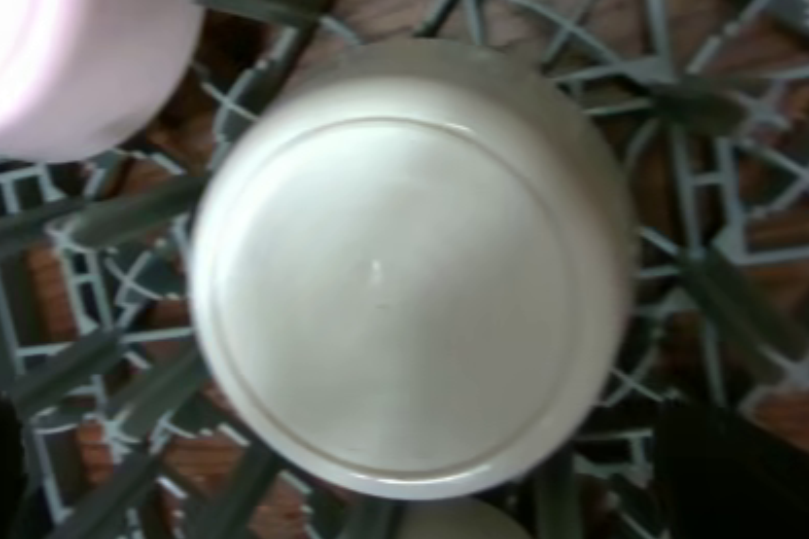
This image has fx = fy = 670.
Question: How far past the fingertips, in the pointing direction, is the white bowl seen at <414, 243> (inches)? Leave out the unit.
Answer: 2.0

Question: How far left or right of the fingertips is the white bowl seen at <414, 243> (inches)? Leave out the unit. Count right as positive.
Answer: +0.6

